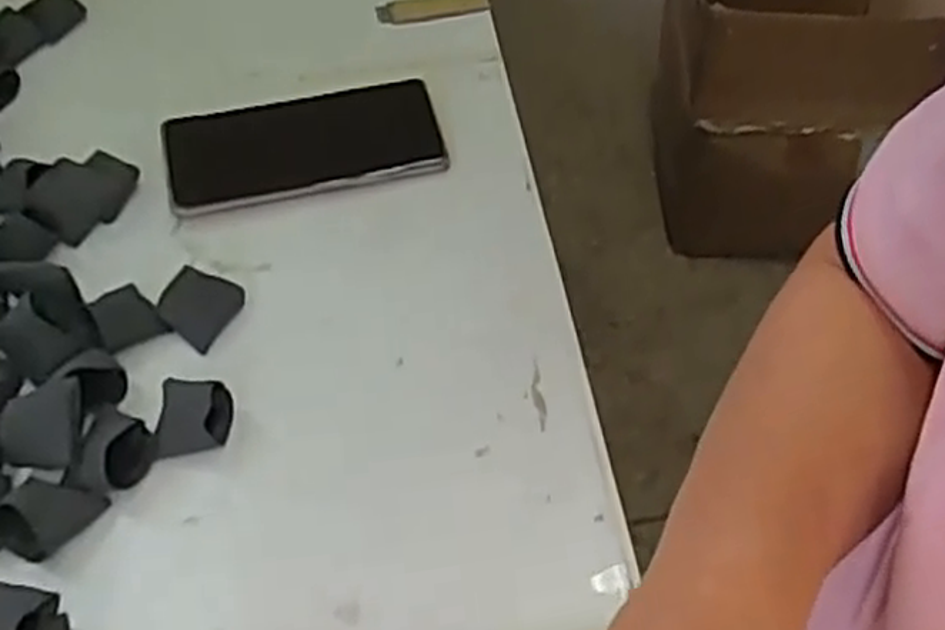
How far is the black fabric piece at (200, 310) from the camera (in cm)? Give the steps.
Opposite edges: (236, 283), (188, 343)
Actual span across the line of sight ≈ 4.1 cm
Span in the image = √((236 − 188)² + (343 − 283)²) = 77 px
Focal length ≈ 1040 px
Distance from the camera = focal length × actual span / span in the image = 1040 × 4.1 / 77 = 55.4 cm
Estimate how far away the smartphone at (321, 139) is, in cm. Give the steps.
Opposite edges: (167, 169), (437, 123)
Actual span across the line of sight ≈ 16.5 cm
Span in the image = √((437 − 167)² + (169 − 123)²) = 274 px
Distance from the camera = focal length × actual span / span in the image = 1040 × 16.5 / 274 = 62.6 cm
